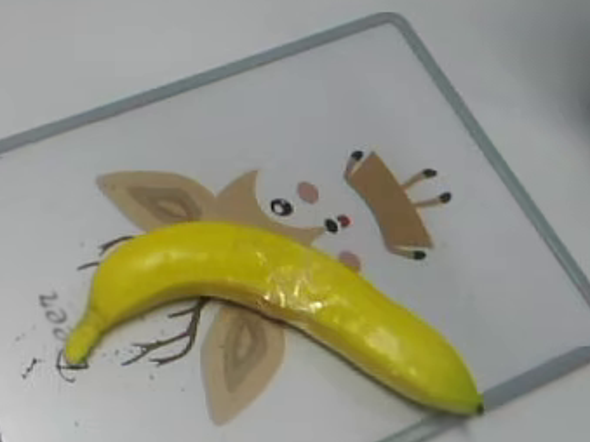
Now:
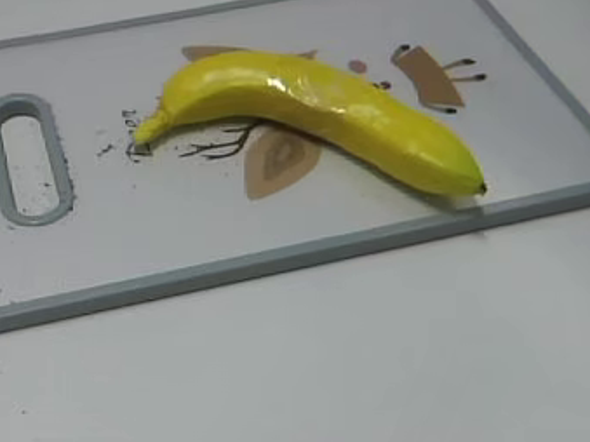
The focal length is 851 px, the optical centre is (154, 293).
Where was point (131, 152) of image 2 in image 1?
[62, 365]
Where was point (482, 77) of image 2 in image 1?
[448, 197]
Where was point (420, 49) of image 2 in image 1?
[374, 157]
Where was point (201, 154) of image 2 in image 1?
[147, 357]
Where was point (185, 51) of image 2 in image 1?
[99, 182]
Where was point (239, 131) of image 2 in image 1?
[186, 314]
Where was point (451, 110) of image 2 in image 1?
[419, 254]
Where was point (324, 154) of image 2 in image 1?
[289, 338]
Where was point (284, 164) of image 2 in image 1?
[246, 362]
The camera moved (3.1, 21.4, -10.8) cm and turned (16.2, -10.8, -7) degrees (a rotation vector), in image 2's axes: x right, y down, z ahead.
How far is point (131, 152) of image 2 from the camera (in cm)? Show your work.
In image 1: (62, 365)
Lens distortion: small
Corrected for the turn = (62, 365) rotated by (-16.2, 10.8, 7) degrees = (199, 617)
Parallax in y = 617 - 152 = 465 px
Pixels from centre = 617 - 293 = 324 px
Depth = (focal length * move down - pixels from centre * move ahead) / parallax = (851 * 21.4 - 324 * (-10.8)) / 465 = (18211.4 - (-3499.2)) / 465 = 21710.6 / 465 = 46.7 cm
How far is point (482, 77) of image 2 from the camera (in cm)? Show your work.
In image 1: (448, 197)
Lens distortion: small
Corrected for the turn = (448, 197) rotated by (-16.2, 10.8, 7) degrees = (645, 493)
Parallax in y = 493 - 77 = 416 px
Pixels from centre = 493 - 293 = 200 px
Depth = (focal length * move down - pixels from centre * move ahead) / parallax = (851 * 21.4 - 200 * (-10.8)) / 416 = (18211.4 - (-2160)) / 416 = 20371.4 / 416 = 49.0 cm
